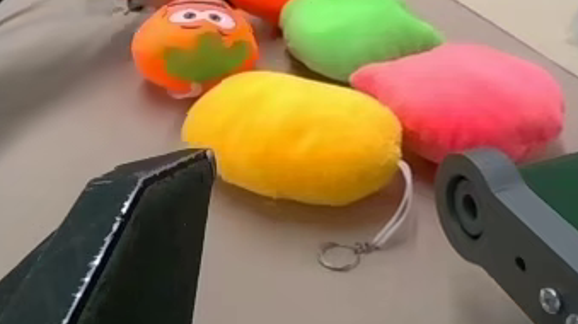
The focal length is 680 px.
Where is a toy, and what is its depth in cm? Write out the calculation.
Pixel: (193, 40)
Opposite edges: (141, 71), (245, 17)
Apparent span = sqrt((245 - 141)^2 + (71 - 17)^2) = 117 px
Actual span: about 6.9 cm
Distance from the camera = focal length * actual span / apparent span = 680 * 6.9 / 117 = 40.1 cm
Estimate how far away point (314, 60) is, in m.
0.410
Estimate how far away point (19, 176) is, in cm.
33.6
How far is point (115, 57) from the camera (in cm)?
45.8
